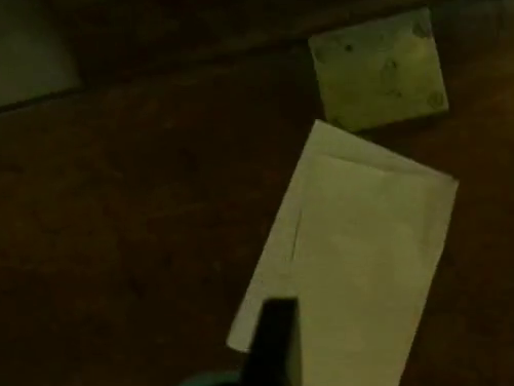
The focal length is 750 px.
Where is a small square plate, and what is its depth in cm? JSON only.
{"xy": [382, 78], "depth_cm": 46.4}
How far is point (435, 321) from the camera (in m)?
0.507
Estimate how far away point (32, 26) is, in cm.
78.6
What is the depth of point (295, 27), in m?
1.153
